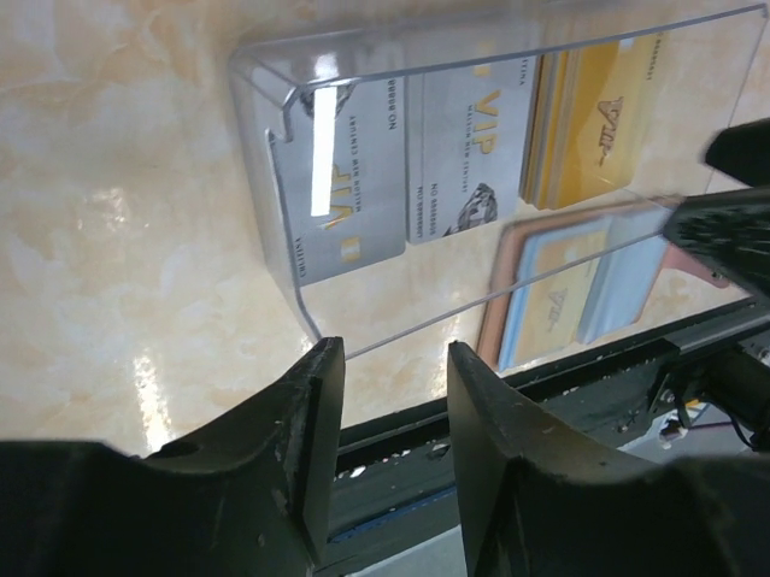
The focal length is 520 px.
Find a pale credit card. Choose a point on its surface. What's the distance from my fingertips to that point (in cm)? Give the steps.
Where the fingertips would meet: pixel (391, 355), depth ~ 14.9 cm
Pale credit card: pixel (470, 101), depth ~ 20.9 cm
Ahead = object depth - fingertip depth = 20.9 - 14.9 = 6.0 cm
Right of the fingertips ~ 3.2 cm
Down from the fingertips ~ -9.4 cm
Distance = sqrt(ahead**2 + right**2 + down**2) = sqrt(6.0**2 + 3.2**2 + (-9.4)**2) = 11.6 cm
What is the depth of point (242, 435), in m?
0.08
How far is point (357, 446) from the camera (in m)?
0.32
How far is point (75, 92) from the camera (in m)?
0.16
